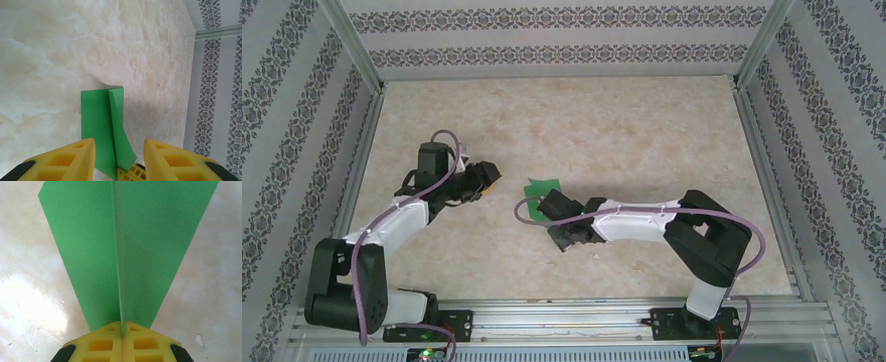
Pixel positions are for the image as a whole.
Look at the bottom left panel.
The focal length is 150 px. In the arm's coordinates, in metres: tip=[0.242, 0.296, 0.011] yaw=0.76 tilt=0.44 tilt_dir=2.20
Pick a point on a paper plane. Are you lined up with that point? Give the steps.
Paper plane: pixel (151, 248)
Where the gripper would land: (121, 326)
Gap right in the picture ≈ 0.019 m
Gap up in the picture ≈ 0.051 m
Picture right, in the arm's axes = (cos(yaw), sin(yaw)) = (cos(0.76), sin(0.76)) = (0.725, 0.689)
Picture up, in the arm's axes = (-sin(yaw), cos(yaw)) = (-0.689, 0.725)
Move = gap right · picture right + gap up · picture up = 0.019 · (0.725, 0.689) + 0.051 · (-0.689, 0.725) = (-0.021, 0.050) m
New position = tip + move = (0.242, 0.296) + (-0.021, 0.050) = (0.221, 0.346) m
Length of the move = √((-0.021)² + 0.050²) = 0.054 m
Lined up (within 0.02 m)? 0.054 ≥ 0.02, so no
